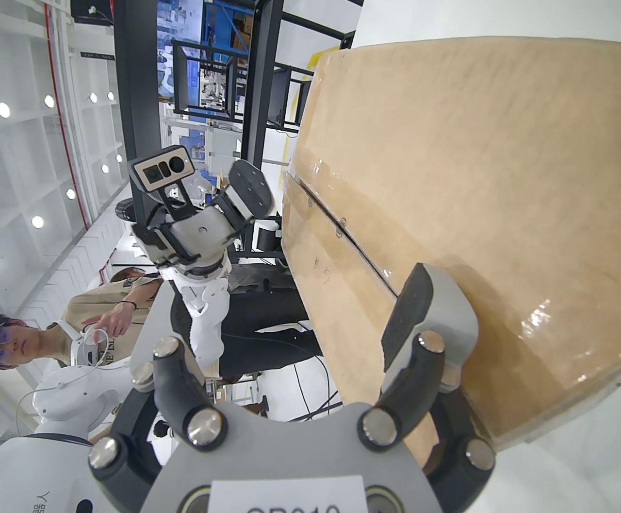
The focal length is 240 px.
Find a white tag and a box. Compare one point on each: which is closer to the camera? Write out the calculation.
White tag: at (326, 494), depth ≈ 5.0 cm
Box: at (482, 166), depth ≈ 8.1 cm
Compare the depths: 5.0 < 8.1
Closer to the camera: white tag
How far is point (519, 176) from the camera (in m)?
0.070
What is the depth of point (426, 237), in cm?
10.3
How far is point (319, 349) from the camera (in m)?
1.036
